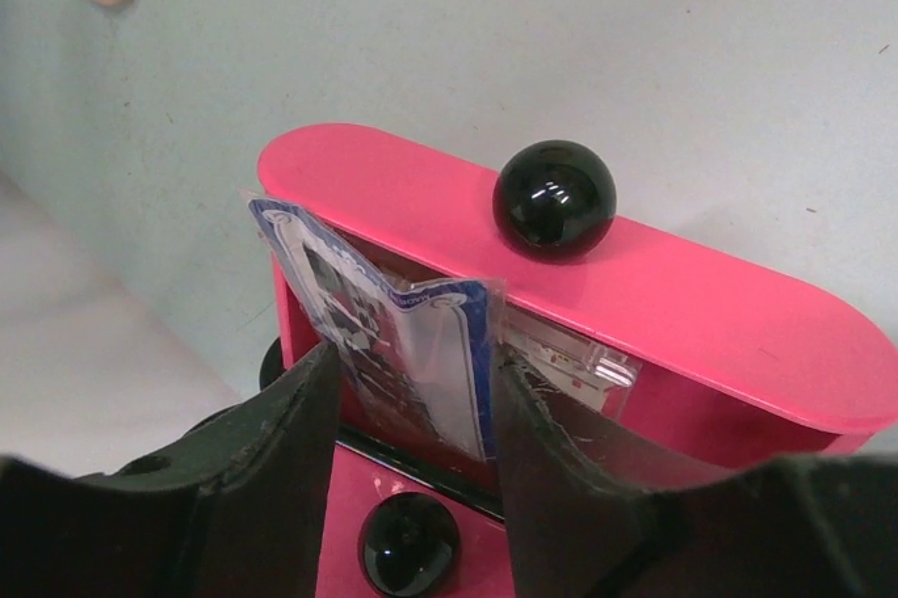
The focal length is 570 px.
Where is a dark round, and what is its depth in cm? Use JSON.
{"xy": [407, 533], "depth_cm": 15.9}
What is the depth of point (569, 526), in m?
0.071
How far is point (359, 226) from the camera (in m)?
0.152
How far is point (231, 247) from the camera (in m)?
0.394
